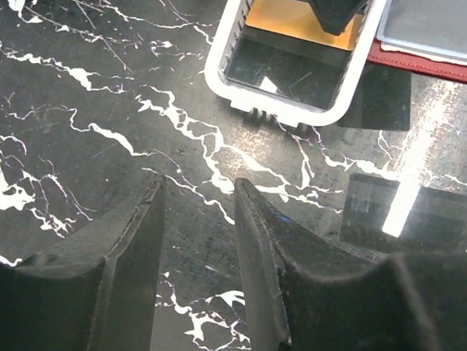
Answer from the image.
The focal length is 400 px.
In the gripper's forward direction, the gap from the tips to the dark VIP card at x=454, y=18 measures 17.6 cm.
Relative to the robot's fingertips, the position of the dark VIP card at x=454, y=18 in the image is higher.
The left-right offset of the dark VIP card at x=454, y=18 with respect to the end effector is 19.0 cm to the right.
